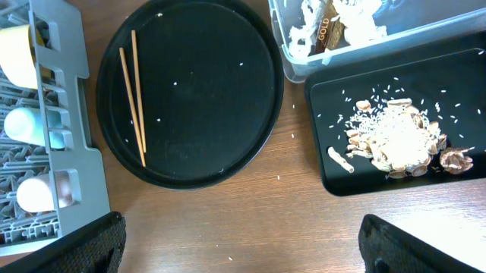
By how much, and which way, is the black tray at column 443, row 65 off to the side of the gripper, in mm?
299 millimeters to the right

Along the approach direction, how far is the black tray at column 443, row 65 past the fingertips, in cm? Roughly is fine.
31 centimeters

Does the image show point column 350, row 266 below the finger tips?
yes

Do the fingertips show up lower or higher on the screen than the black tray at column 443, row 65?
lower

